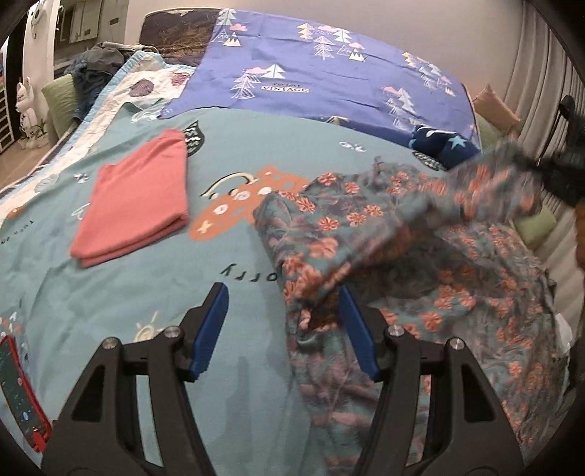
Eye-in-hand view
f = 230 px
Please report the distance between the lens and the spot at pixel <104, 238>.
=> ~23.4 centimetres.
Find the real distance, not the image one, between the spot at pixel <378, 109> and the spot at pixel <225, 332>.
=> ~86.6 centimetres.
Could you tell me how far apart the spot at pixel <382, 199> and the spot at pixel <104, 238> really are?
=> ~35.8 centimetres.
